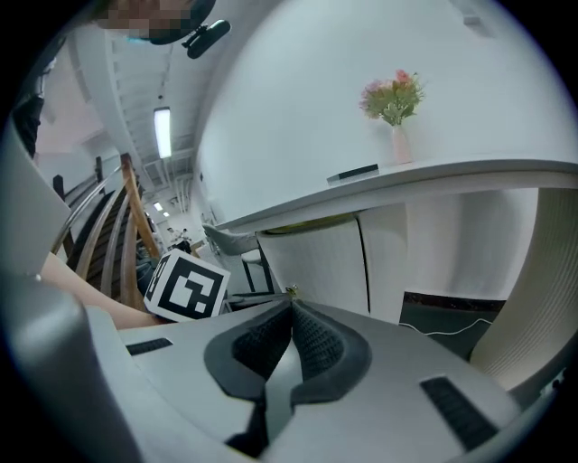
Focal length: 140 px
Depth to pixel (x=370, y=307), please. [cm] 25.9 centimeters
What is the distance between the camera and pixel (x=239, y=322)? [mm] 65 millimeters
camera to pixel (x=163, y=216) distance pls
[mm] 3712 millimeters
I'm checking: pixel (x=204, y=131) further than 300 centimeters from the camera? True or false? false
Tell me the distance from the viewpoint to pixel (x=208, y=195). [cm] 267.8 centimeters
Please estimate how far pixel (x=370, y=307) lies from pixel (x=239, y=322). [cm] 30.8 centimeters
